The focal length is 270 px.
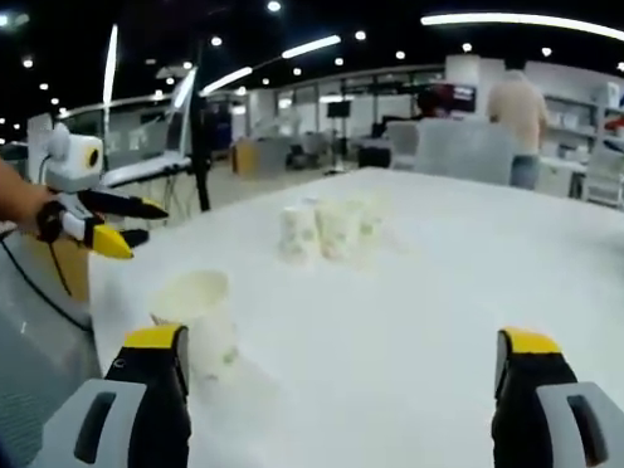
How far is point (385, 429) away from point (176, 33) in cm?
90.8

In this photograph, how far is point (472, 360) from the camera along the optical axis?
20.3 cm

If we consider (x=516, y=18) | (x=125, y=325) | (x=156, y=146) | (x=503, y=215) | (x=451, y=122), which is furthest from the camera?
(x=156, y=146)

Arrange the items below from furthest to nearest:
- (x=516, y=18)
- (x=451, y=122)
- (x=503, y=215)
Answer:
(x=516, y=18) → (x=451, y=122) → (x=503, y=215)

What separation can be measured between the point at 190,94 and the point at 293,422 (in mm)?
689

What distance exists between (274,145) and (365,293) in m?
5.63

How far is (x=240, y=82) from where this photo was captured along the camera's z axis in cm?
546.4

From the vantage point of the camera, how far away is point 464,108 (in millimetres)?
2423

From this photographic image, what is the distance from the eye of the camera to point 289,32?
3637 millimetres

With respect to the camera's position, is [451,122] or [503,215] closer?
[503,215]

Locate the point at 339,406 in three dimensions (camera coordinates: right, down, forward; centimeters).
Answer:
(1.8, 14.2, 18.4)

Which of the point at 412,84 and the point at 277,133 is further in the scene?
the point at 277,133

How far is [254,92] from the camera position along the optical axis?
5.47 metres

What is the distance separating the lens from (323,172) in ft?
17.35

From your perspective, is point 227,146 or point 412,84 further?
point 227,146

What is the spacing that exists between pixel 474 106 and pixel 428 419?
325.4 cm

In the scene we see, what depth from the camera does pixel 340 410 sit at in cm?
18.1

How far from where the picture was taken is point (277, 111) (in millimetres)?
5594

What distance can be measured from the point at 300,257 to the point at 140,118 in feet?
22.14

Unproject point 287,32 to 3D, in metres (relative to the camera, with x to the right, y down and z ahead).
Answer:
(-0.521, -3.460, 3.638)

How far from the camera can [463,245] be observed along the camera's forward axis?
16.86 inches

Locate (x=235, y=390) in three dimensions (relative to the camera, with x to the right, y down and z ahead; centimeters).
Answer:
(-7.0, 14.0, 20.2)

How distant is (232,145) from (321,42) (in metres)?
3.02
